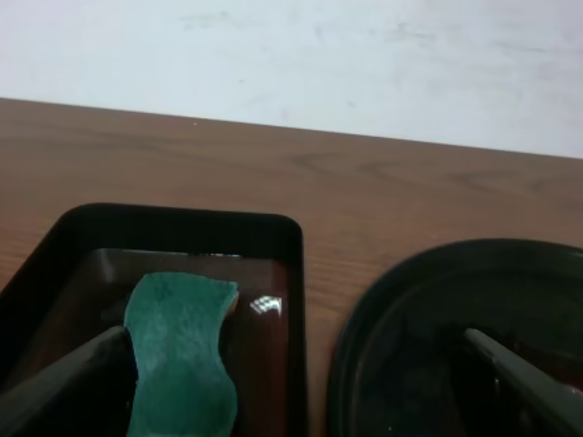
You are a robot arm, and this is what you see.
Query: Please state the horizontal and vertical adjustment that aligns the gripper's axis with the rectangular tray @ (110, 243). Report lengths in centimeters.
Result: left by 15.4 centimetres, down by 11.9 centimetres
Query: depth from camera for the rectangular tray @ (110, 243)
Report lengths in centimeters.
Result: 35.8 centimetres
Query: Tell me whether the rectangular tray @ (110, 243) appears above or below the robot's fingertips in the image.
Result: above
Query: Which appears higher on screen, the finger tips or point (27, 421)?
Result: the finger tips
